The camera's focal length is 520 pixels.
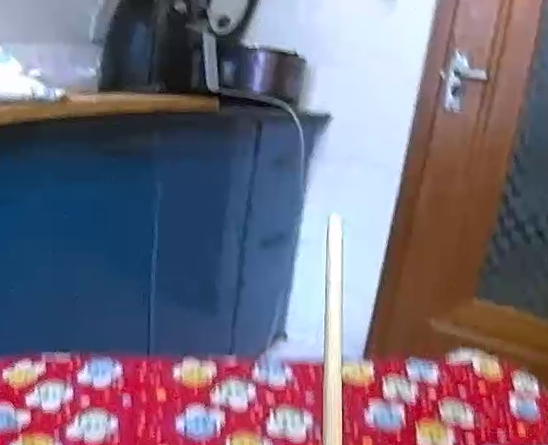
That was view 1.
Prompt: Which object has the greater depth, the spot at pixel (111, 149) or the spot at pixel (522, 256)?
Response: The spot at pixel (522, 256).

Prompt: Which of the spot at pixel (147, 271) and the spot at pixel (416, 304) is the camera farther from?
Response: The spot at pixel (416, 304).

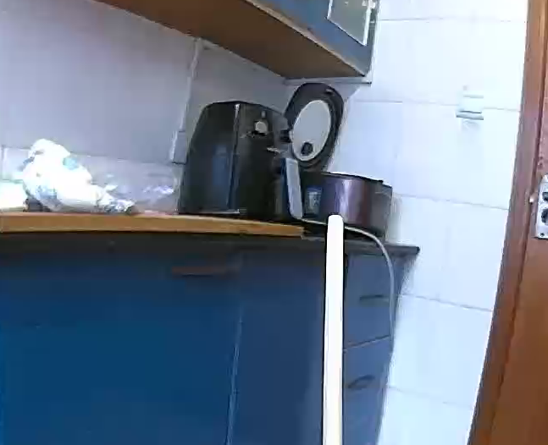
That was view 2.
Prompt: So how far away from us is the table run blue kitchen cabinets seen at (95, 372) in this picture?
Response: About 0.64 m.

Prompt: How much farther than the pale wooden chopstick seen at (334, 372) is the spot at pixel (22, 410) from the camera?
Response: About 0.41 m.

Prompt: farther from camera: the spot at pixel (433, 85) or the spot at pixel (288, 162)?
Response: The spot at pixel (433, 85).

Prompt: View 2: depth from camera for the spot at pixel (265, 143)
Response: About 1.20 m.

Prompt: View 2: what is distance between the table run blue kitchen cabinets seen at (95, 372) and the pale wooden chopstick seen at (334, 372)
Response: About 0.58 m.

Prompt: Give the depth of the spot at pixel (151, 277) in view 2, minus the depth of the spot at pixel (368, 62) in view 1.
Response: -0.82 m.

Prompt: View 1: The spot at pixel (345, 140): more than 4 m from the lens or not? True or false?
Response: False.

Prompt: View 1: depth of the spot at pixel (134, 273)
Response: About 0.95 m.

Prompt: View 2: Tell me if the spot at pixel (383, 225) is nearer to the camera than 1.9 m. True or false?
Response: True.

